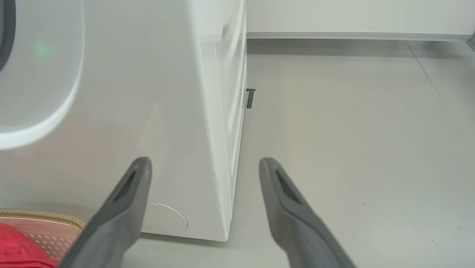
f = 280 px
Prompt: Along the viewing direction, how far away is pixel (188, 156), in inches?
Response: The camera is 11.0 in from pixel (188, 156).

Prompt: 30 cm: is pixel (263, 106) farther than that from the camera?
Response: Yes.

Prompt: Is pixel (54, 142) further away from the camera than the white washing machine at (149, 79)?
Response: Yes.

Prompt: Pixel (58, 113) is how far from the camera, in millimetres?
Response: 255 mm, roughly.

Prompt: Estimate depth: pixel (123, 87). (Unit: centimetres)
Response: It's about 22.6 cm away.

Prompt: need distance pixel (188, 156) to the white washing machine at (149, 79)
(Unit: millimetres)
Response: ~92 mm

